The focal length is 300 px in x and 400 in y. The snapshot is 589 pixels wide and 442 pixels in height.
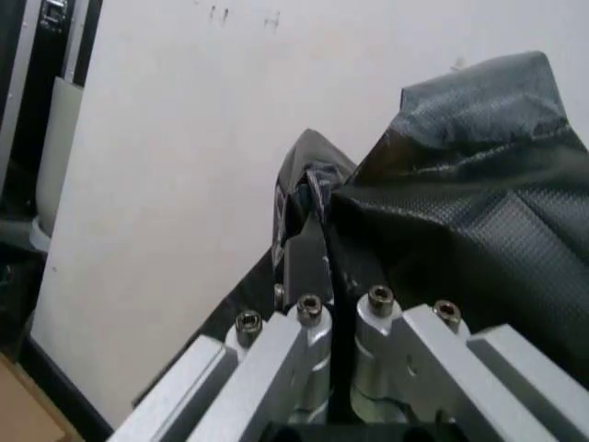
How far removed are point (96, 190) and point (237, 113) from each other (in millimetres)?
354

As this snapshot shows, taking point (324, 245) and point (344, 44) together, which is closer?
point (324, 245)

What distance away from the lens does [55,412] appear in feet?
1.909

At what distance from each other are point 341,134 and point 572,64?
264mm

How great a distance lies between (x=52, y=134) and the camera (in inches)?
37.23

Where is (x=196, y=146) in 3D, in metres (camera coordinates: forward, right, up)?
(0.531, -0.168, 0.102)

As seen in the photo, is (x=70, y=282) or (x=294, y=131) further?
(x=70, y=282)

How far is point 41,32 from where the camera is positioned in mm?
1095

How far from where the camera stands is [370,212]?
11.2 centimetres

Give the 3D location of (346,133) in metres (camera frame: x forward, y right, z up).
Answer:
(0.429, 0.079, 0.097)

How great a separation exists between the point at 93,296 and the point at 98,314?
0.030 metres

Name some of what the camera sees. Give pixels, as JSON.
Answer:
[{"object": "garbage bag", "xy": [479, 211]}]

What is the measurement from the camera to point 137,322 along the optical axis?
1.860 ft

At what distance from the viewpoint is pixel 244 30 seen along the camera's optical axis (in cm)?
50.3

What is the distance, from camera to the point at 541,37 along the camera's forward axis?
34.3cm

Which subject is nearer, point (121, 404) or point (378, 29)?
point (378, 29)

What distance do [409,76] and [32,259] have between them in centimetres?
85.7

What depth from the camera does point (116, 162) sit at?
1.988 feet
